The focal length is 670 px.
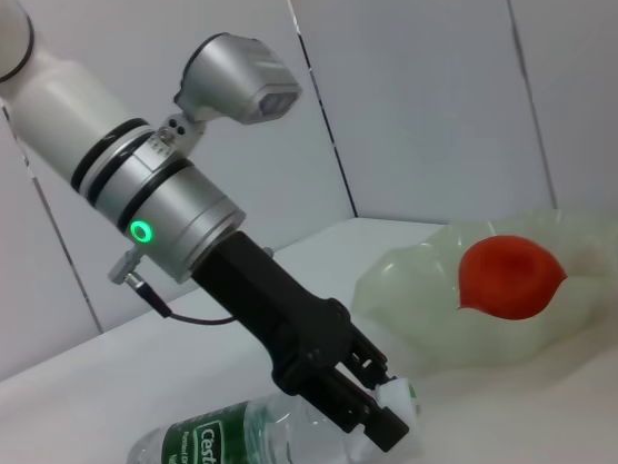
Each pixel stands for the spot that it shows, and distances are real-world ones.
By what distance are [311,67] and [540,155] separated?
1.348 ft

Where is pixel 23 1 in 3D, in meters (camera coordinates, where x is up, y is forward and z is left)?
(0.270, 0.804, 0.333)

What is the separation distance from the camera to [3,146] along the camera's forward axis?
2.673ft

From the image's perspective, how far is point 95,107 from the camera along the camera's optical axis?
0.369m

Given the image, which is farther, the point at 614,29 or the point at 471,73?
the point at 471,73

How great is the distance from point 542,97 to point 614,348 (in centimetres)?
27.1

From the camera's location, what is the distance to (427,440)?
1.387ft

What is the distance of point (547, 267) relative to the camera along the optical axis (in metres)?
0.491

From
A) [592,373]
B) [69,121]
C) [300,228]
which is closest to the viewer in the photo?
[69,121]

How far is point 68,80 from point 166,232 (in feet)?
0.326

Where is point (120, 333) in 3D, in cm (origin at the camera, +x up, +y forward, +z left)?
(-12.5, 84.3, 23.2)

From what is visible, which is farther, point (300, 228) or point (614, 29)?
point (300, 228)

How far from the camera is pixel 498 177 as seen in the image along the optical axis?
724 mm

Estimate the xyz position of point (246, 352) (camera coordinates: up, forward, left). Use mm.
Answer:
(-116, 655, 61)

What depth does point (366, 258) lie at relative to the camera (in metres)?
0.813

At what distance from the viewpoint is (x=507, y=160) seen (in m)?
0.704

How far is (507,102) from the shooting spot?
2.202 feet

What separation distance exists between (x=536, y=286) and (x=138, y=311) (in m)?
0.577

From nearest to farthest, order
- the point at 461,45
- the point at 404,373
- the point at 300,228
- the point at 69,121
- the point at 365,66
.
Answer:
the point at 69,121
the point at 404,373
the point at 461,45
the point at 365,66
the point at 300,228

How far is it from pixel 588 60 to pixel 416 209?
345 millimetres

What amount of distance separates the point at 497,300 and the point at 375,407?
175 mm

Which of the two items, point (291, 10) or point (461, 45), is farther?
point (291, 10)

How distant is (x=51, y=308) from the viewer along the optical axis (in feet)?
2.816
